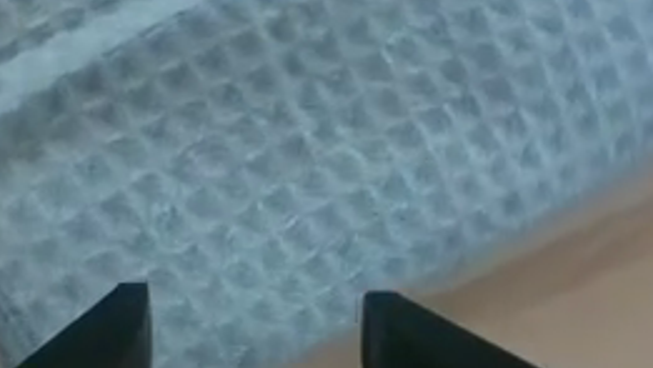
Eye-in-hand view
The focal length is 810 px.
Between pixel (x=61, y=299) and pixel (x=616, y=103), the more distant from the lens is pixel (x=616, y=103).
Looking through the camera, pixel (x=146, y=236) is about 15.2 cm away.
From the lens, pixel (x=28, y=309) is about 14.5 cm away.
